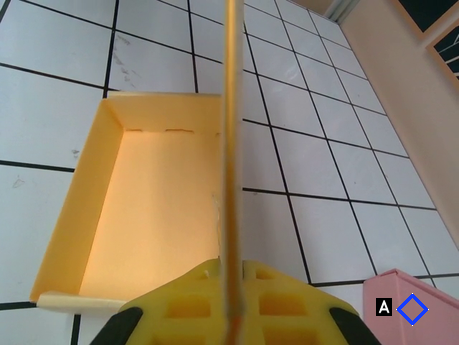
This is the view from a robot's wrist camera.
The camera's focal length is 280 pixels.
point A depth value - 259mm
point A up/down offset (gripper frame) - Down by 153mm
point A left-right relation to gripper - Right
